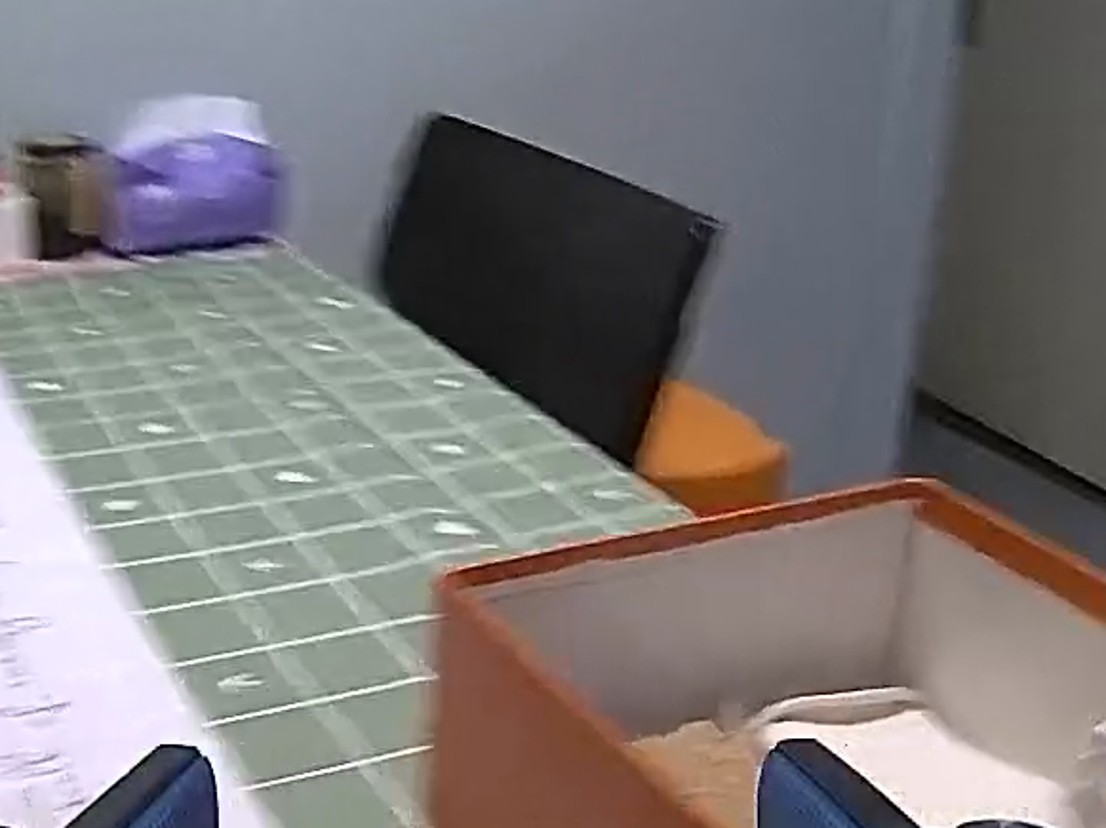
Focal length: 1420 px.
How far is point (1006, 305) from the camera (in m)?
2.84
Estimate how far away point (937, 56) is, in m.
1.65
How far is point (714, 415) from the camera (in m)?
1.39
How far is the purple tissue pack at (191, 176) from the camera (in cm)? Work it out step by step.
Real size ≈ 14.7 cm
Edges: (111, 176), (282, 176)
Size in pixels = 282 − 111 = 171 px
Depth = focal length × real size ÷ size in pixels = 1420 × 14.7 ÷ 171 = 122.1 cm
